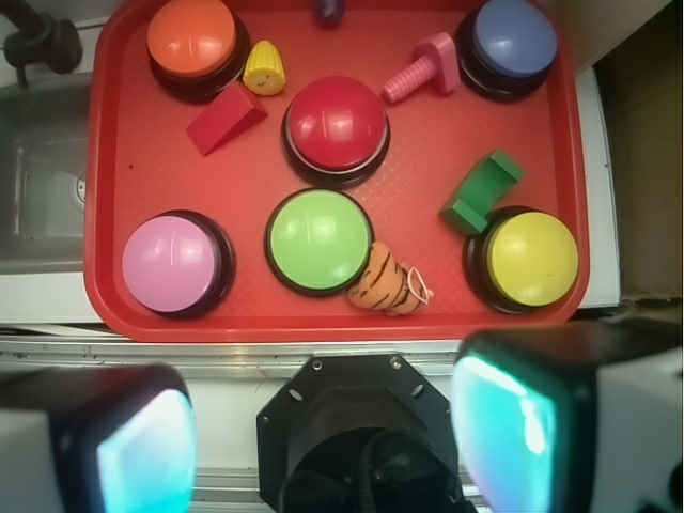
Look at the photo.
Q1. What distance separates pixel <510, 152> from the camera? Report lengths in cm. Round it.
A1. Around 30cm.

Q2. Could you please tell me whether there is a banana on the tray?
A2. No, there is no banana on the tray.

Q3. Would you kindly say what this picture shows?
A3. It shows a top-down view of a tray with colourful push buttons and a few small toys and blocks on it.

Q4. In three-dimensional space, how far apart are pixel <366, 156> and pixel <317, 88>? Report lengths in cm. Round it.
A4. ~6cm

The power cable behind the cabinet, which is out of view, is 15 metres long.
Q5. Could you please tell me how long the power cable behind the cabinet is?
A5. The power cable is 15 metres long.

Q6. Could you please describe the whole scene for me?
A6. A red tray holds several round, dome-topped buttons in different colours, with small toy-like objects scattered among them. Part of a sink is visible at the left, and dark equipment with two glowing bluish-green areas sits along the bottom edge.

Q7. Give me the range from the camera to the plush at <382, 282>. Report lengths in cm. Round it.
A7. It's roughly 25cm from the lens.

